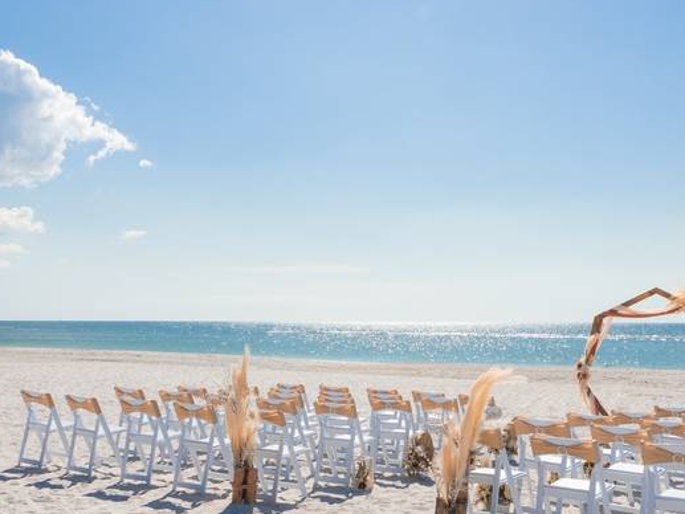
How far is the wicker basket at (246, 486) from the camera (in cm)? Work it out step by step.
Edges: (246, 462), (245, 505)
Actual size ≈ 38.1 cm
Size in pixels = √((246 − 245)² + (505 − 462)²) = 43 px
Focal length ≈ 720 px
Distance = focal length × actual size ÷ size in pixels = 720 × 38.1 ÷ 43 = 638.0 cm
